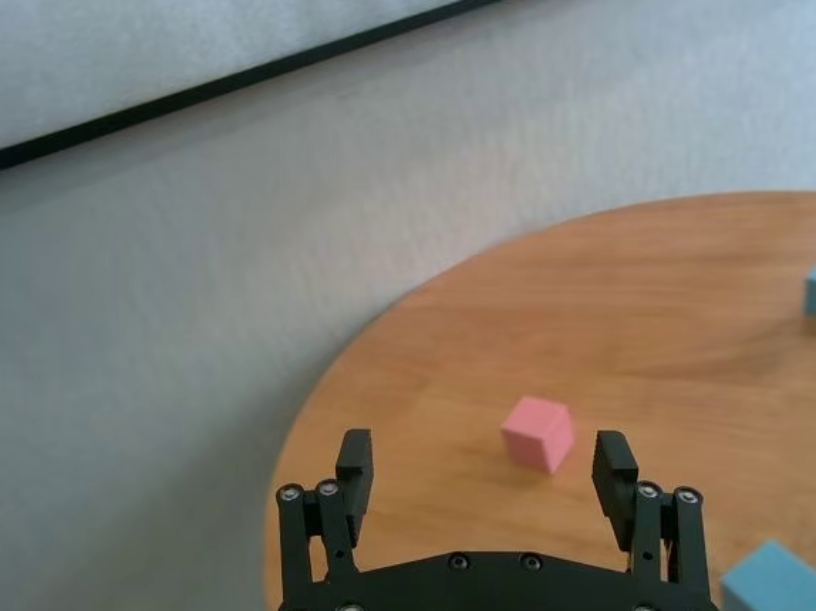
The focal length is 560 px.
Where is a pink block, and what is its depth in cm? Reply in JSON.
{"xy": [538, 434], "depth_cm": 32.0}
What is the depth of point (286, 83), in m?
0.472
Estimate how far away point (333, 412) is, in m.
0.445
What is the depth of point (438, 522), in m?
0.324
